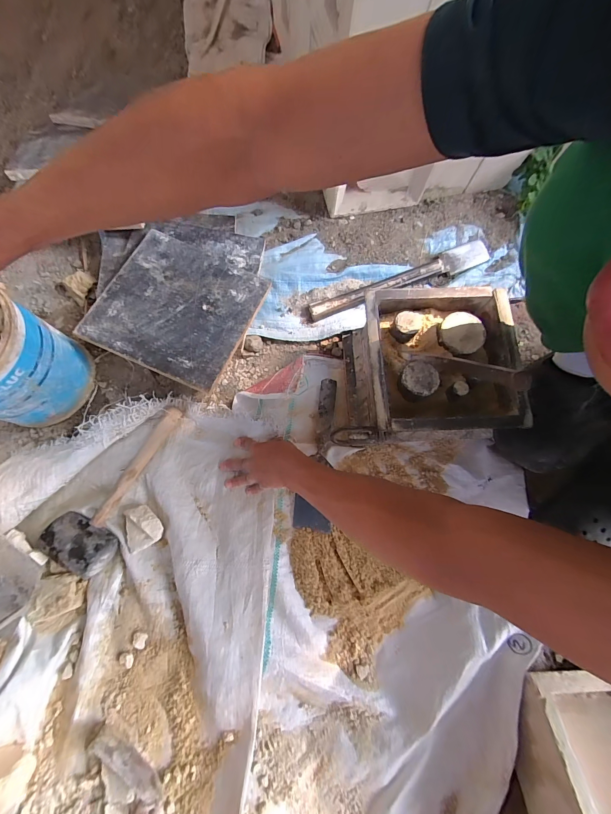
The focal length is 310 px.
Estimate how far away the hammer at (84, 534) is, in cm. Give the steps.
Edges: (42, 551), (183, 413)
True span across the view: about 32.8 cm
Apparent span = sqrt((183 - 42)^2 + (551 - 413)^2) = 197 px
Depth = focal length * true span / apparent span = 310 * 32.8 / 197 = 51.6 cm
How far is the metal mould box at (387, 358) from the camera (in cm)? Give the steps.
Edges: (344, 370), (524, 370)
True span across the view: about 32.1 cm
Apparent span = 524 - 344 = 180 px
Depth = focal length * true span / apparent span = 310 * 32.1 / 180 = 55.3 cm
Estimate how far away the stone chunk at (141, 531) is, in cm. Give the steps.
Edges: (142, 504), (142, 550)
True span across the view: about 7.6 cm
Apparent span = 550 - 504 = 46 px
Depth = focal length * true span / apparent span = 310 * 7.6 / 46 = 51.2 cm
